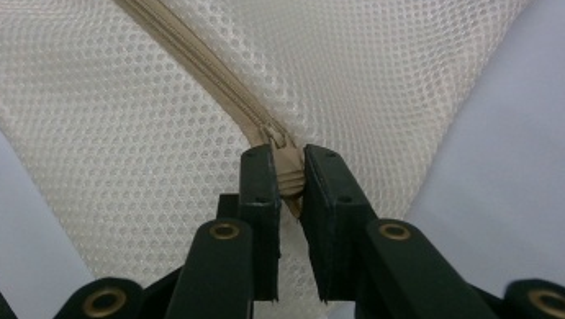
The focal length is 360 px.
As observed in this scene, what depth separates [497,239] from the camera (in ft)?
0.465

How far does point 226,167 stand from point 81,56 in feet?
0.223

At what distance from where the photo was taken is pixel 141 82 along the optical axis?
0.366 ft

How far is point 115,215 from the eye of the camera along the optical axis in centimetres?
10.0

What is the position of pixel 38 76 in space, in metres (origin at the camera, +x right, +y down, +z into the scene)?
(-0.088, -0.030, 0.120)

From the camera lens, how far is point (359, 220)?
7.5 cm

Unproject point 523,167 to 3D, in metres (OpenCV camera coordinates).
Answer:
(0.100, 0.003, 0.155)

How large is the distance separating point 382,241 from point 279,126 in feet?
0.165

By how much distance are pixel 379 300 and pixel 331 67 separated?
100 mm

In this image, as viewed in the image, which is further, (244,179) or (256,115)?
(256,115)

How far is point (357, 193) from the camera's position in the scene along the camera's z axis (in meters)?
0.078

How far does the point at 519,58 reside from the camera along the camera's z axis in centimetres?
17.7

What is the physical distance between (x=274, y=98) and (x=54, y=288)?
0.377ft

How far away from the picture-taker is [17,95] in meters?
0.119

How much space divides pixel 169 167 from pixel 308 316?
58 mm

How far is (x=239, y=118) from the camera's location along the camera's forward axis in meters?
0.106

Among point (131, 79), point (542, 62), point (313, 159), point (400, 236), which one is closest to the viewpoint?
point (400, 236)

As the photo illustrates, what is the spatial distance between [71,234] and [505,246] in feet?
0.500

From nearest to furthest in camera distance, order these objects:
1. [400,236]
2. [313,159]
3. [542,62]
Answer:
[400,236]
[313,159]
[542,62]

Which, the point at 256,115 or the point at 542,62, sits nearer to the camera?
the point at 256,115

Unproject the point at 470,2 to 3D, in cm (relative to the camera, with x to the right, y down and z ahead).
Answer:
(8.5, -7.2, 16.6)

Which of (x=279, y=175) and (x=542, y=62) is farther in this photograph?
(x=542, y=62)

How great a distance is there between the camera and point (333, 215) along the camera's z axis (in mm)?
74
